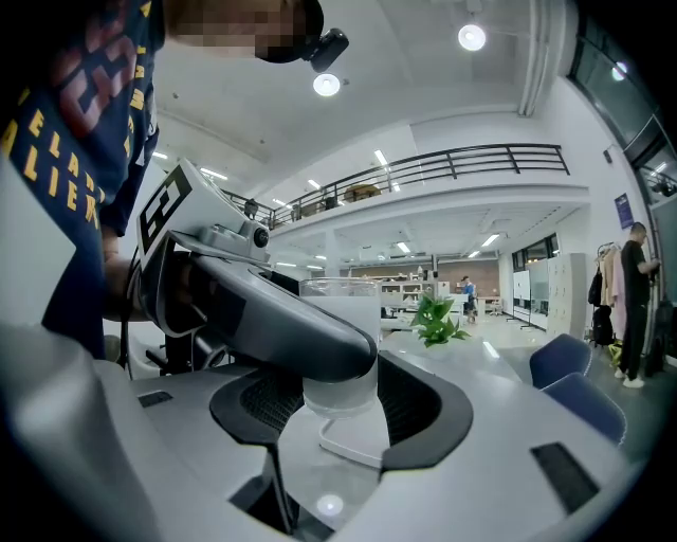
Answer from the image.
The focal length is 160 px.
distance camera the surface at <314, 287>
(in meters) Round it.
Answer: 0.09m
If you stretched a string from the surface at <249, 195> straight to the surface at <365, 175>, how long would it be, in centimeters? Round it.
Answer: 536cm
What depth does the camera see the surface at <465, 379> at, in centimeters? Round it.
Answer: 42cm
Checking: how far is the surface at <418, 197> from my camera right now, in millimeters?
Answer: 2478mm
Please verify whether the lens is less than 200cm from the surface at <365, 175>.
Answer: nope
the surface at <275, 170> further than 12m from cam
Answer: nope
